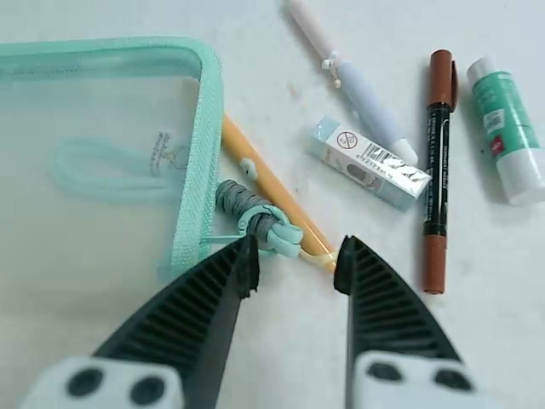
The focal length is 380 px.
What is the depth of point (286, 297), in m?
0.175
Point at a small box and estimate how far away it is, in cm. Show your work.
Position in the image: (345, 149)
Opposite edges: (313, 132), (419, 195)
Size in pixels = sqrt((419 - 313)^2 + (195 - 132)^2) = 123 px
Real size: about 6.1 cm
Distance from the camera = focal length * real size / size in pixels = 380 * 6.1 / 123 = 18.8 cm
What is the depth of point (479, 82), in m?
0.212
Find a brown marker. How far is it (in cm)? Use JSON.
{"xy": [444, 84], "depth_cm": 21.3}
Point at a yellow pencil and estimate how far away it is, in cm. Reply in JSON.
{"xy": [237, 145], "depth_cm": 20.2}
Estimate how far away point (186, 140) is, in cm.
21.2
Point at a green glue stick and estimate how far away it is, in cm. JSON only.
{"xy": [519, 155], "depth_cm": 18.7}
